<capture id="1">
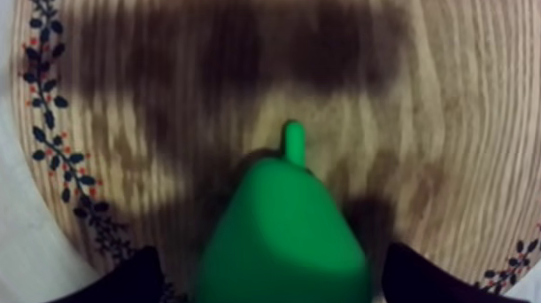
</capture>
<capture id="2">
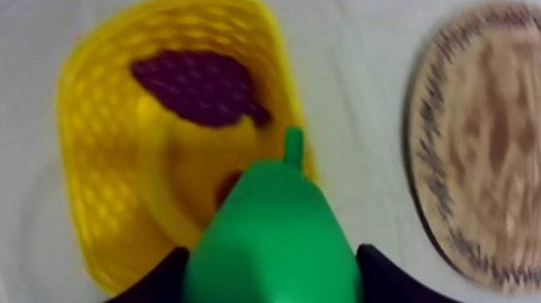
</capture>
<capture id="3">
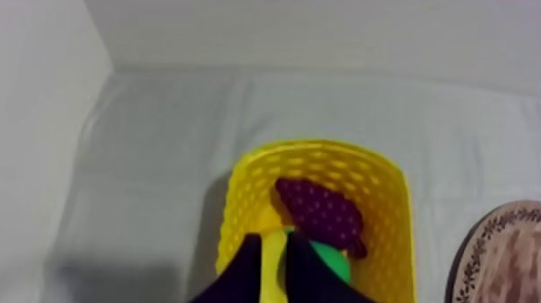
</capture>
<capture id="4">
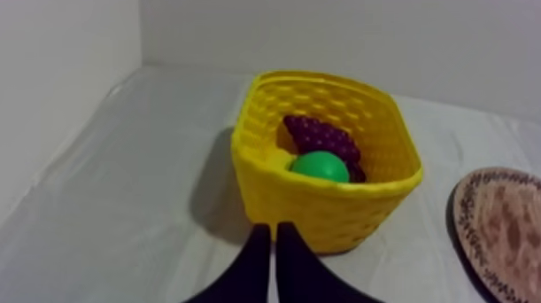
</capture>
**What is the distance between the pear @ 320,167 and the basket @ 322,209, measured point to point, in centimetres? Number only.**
9.2

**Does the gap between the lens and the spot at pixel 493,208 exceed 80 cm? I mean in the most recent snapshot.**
no

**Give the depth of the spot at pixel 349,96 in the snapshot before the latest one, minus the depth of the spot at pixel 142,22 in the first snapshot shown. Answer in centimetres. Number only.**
41.8

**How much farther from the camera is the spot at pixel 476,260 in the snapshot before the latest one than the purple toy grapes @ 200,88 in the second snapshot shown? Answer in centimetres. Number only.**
7.9

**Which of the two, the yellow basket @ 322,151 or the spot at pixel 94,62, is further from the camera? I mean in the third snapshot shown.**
spot at pixel 94,62

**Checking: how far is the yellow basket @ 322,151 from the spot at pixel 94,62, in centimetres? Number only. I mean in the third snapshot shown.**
40.9

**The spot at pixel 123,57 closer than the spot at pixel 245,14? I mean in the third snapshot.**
no

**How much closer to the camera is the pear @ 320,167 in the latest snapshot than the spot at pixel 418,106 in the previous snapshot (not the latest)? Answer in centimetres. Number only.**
15.4

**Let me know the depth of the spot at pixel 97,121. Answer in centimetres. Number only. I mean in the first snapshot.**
14.1

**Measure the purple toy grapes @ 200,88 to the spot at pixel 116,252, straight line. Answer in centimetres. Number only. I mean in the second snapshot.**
16.4

